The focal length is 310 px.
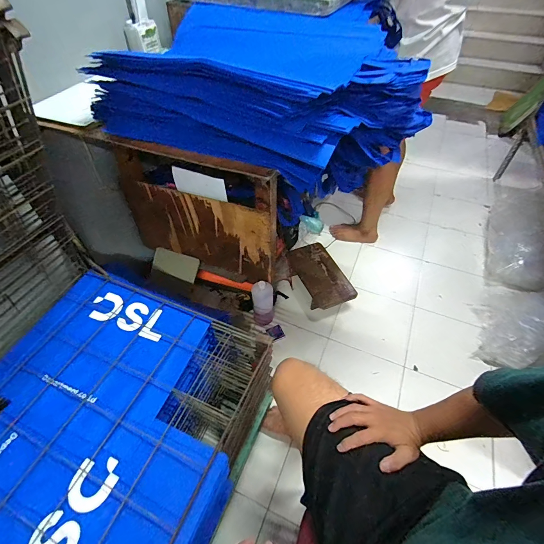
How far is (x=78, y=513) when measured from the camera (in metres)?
0.575

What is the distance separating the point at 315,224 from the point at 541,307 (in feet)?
3.236

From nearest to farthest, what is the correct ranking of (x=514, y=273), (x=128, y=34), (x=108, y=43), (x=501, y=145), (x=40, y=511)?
(x=40, y=511)
(x=128, y=34)
(x=108, y=43)
(x=514, y=273)
(x=501, y=145)

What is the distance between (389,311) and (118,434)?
1098 millimetres

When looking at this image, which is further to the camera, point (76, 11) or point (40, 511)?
point (76, 11)

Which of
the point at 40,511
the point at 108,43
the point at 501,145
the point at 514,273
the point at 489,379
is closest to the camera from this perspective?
the point at 489,379

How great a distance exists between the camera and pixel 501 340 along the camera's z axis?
1.177 m

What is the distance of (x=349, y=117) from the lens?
59.4 centimetres

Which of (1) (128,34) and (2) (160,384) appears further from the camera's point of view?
(1) (128,34)

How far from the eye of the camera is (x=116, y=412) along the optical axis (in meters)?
0.685

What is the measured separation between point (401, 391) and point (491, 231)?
3.185 feet

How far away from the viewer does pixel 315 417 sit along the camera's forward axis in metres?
0.554

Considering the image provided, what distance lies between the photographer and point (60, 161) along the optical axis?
0.983 metres

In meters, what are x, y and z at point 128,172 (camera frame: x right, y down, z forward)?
(-0.514, -0.357, 1.093)

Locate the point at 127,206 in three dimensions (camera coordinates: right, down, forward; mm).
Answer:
(-563, -257, 1191)

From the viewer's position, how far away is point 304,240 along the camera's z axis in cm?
156.9

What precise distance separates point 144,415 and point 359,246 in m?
1.241

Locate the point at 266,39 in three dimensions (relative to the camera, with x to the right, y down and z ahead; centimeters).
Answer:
(-1.4, -58.0, 76.2)

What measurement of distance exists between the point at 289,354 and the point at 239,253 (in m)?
0.442

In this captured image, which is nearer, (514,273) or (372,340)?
(372,340)

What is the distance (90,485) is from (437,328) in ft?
4.219

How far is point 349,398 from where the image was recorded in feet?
1.833

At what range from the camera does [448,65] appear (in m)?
1.061
